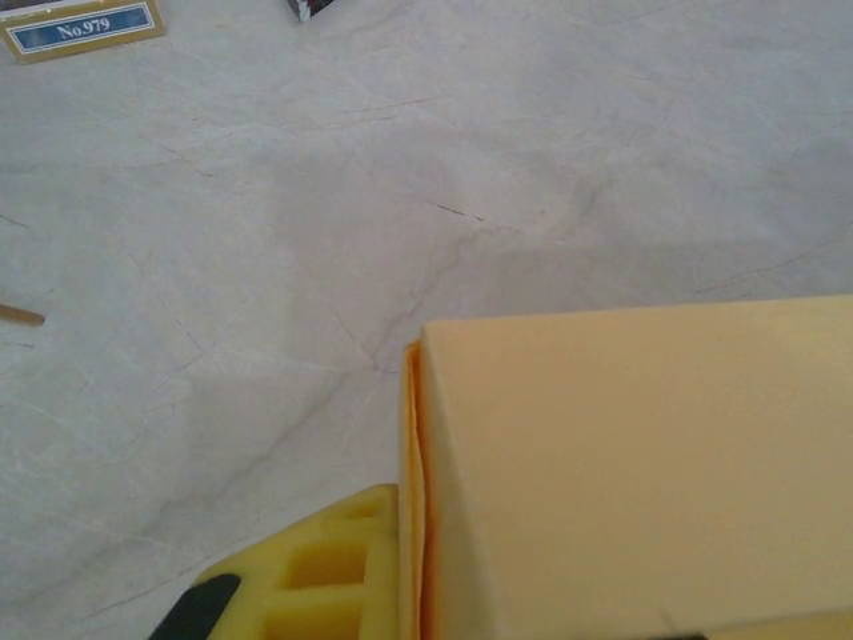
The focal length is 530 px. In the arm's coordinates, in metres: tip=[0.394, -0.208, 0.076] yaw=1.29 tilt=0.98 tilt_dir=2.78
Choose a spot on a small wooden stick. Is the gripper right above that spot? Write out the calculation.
Small wooden stick: pixel (24, 319)
Spot straight below the gripper: (399, 553)
Offset right in the picture ≈ -0.119 m
Offset up in the picture ≈ 0.066 m
Picture right, in the arm's axes = (cos(yaw), sin(yaw)) = (cos(1.29), sin(1.29)) = (0.277, 0.961)
Picture up, in the arm's axes = (-sin(yaw), cos(yaw)) = (-0.961, 0.277)
Move = offset right × picture right + offset up × picture up = -0.119 × (0.277, 0.961) + 0.066 × (-0.961, 0.277) = (-0.096, -0.096) m
Goal = tip + move = (0.394, -0.208) + (-0.096, -0.096) = (0.298, -0.304) m
Length of the move = √((-0.096)² + (-0.096)²) = 0.136 m
Lined up (within 0.02 m)? 0.136 ≥ 0.02, so no
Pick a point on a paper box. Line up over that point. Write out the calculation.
Paper box: pixel (40, 30)
Spot straight below the gripper: (399, 553)
Offset right in the picture ≈ -0.145 m
Offset up in the picture ≈ 0.186 m
Picture right, in the arm's axes = (cos(yaw), sin(yaw)) = (cos(1.29), sin(1.29)) = (0.277, 0.961)
Picture up, in the arm's axes = (-sin(yaw), cos(yaw)) = (-0.961, 0.277)
Move = offset right × picture right + offset up × picture up = -0.145 × (0.277, 0.961) + 0.186 × (-0.961, 0.277) = (-0.219, -0.088) m
Goal = tip + move = (0.394, -0.208) + (-0.219, -0.088) = (0.175, -0.296) m
Length of the move = √((-0.219)² + (-0.088)²) = 0.236 m
Lined up before the move (within 0.02 m)? 0.236 ≥ 0.02, so no
